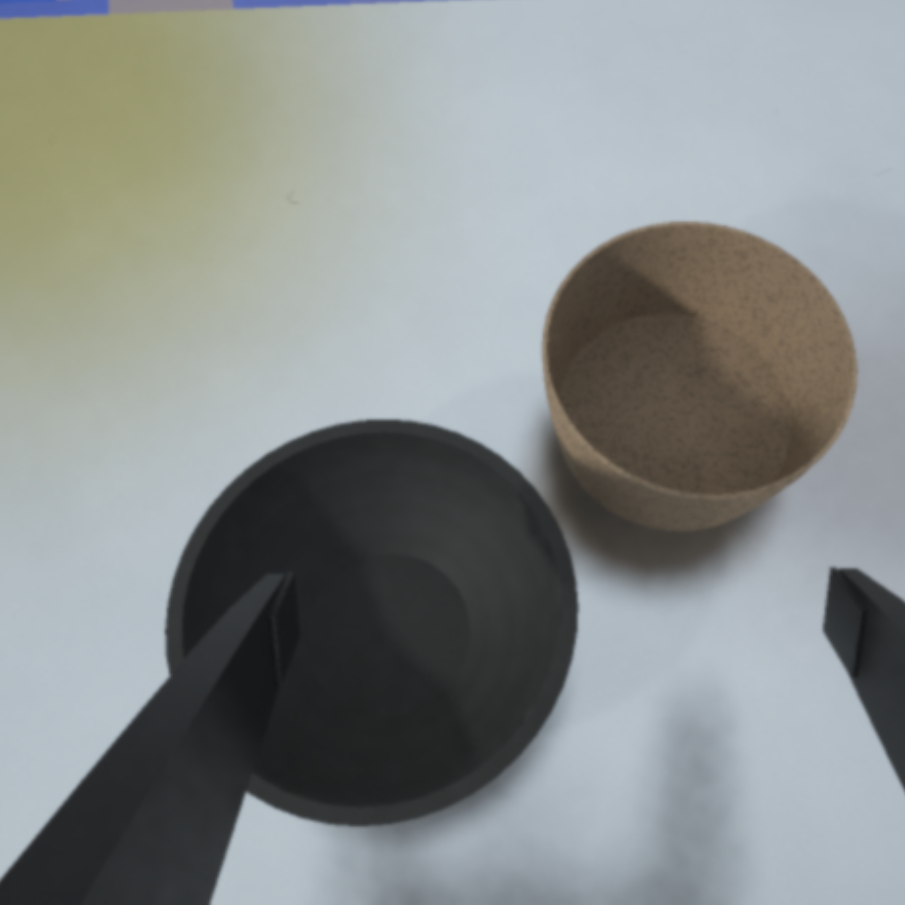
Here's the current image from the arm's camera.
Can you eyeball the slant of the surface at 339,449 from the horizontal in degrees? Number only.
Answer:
80
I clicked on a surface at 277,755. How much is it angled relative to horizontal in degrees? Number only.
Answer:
56
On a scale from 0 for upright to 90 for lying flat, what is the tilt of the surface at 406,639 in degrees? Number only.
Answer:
90
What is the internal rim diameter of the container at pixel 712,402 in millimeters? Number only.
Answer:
74
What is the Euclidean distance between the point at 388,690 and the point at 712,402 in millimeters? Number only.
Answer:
116
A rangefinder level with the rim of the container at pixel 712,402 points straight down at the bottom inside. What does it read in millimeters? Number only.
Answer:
36
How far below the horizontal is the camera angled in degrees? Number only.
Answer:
67
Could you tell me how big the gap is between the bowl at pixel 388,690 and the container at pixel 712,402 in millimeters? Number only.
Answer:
14
